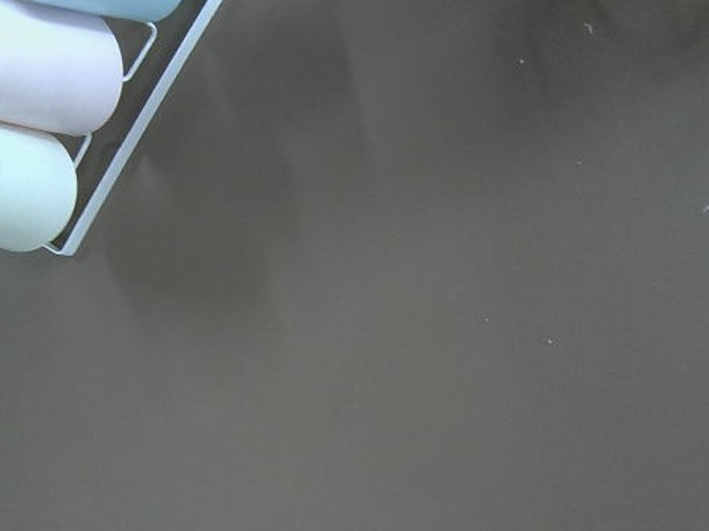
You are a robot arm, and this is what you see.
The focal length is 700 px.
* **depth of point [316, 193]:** 47.9 cm.
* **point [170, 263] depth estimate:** 49.0 cm.
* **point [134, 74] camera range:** 50.5 cm.
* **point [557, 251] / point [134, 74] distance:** 31.9 cm.
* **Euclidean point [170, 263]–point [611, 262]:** 29.5 cm.
